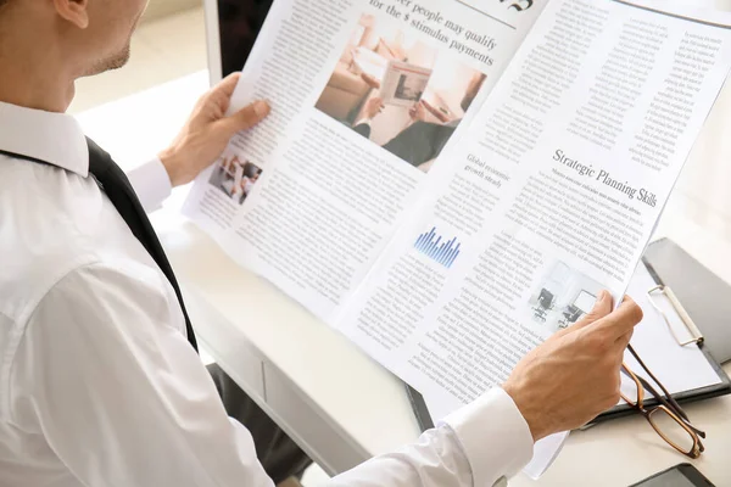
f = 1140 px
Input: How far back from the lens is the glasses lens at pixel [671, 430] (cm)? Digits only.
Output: 112.0
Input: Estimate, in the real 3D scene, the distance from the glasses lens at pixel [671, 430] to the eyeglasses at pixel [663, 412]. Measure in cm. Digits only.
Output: 2.0
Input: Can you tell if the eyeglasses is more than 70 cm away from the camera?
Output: yes
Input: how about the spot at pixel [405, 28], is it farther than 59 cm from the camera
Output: yes
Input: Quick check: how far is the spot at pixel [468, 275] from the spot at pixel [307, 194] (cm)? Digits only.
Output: 22.7
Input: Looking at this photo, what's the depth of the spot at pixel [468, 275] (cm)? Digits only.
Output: 113.5
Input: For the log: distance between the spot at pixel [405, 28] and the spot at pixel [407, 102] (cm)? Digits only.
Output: 8.3
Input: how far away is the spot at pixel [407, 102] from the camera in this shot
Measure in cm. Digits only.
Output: 122.7
